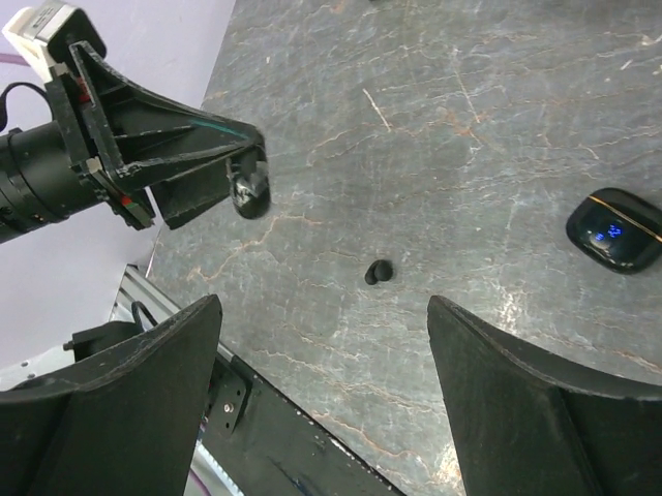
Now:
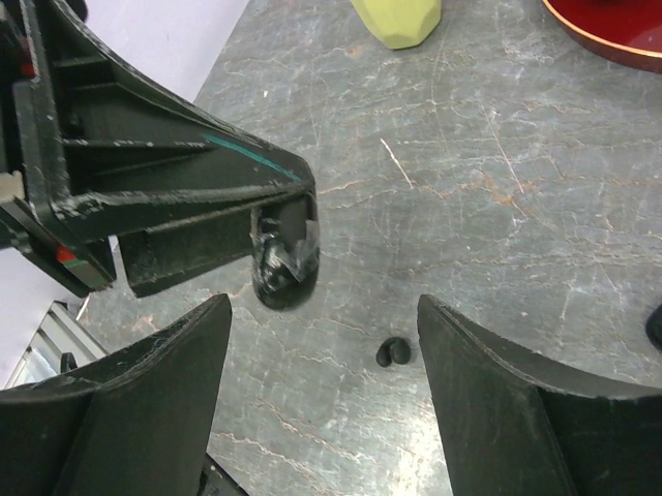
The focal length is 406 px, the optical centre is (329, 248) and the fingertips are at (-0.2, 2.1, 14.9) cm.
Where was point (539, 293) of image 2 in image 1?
[490, 210]
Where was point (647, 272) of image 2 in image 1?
[575, 180]
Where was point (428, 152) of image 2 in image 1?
[402, 96]
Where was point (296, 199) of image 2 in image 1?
[250, 150]
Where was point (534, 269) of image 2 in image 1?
[486, 189]
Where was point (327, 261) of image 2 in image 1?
[325, 204]
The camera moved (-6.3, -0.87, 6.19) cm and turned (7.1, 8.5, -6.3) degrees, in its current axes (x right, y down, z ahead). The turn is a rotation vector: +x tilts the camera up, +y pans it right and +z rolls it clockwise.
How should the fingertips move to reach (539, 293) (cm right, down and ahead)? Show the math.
Match in image 1: (490, 210)
Lens distortion: small
Corrected for the turn = (490, 210) rotated by (-7.1, -8.5, 6.3) degrees = (424, 275)
Disparity in x = 424 - 539 = -115 px
Pixels from centre = 424 - 329 = 95 px
Depth = (focal length × move right - pixels from centre × move ahead) / disparity = (406 × (-6.3) - 95 × 6.19) / (-115) = (-2557.8 - 588.05) / (-115) = -3145.85 / (-115) = 27.4 cm
Right of the camera ≈ 14.4 cm
Down from the camera ≈ 3.1 cm
From the fingertips = (right, down, depth) - fingertips = (14.4, 3.1, 27.4) - (-0.2, 2.1, 14.9) = (14.6, 1.0, 12.5) cm
If I closed now, would that point be between the fingertips? no
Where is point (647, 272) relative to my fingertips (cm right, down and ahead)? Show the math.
Match in image 1: (575, 180)
Lens distortion: small
Corrected for the turn = (575, 180) rotated by (-7.1, -8.5, 6.3) degrees = (500, 256)
Disparity in x = 500 - 647 = -147 px
Pixels from centre = 500 - 329 = 171 px
Depth = (focal length × move right - pixels from centre × move ahead) / disparity = (406 × (-6.3) - 171 × 6.19) / (-147) = (-2557.8 - 1058.49) / (-147) = -3616.29 / (-147) = 24.6 cm
Right of the camera ≈ 19.6 cm
Down from the camera ≈ 1.5 cm
From the fingertips = (right, down, depth) - fingertips = (19.6, 1.5, 24.6) - (-0.2, 2.1, 14.9) = (19.8, -0.6, 9.7) cm
If I closed now, would that point be between the fingertips? no
